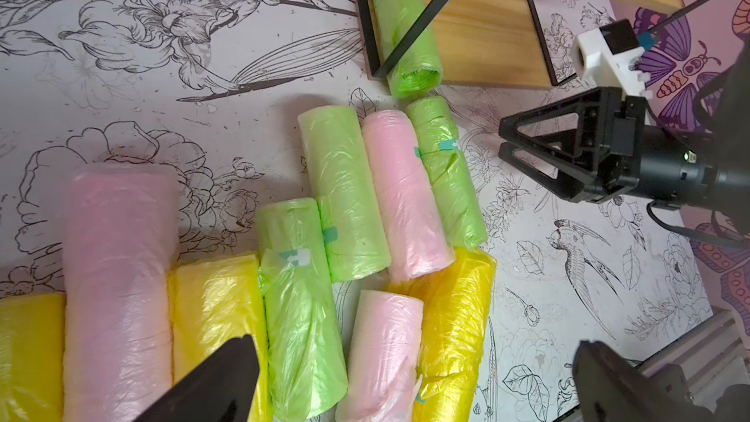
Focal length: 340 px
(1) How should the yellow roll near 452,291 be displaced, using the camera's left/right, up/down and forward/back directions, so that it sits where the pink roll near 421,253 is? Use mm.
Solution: Left 26 mm, up 32 mm, back 6 mm.
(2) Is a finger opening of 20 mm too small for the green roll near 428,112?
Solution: Yes.
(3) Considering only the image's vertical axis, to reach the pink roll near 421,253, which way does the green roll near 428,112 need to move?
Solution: Down.
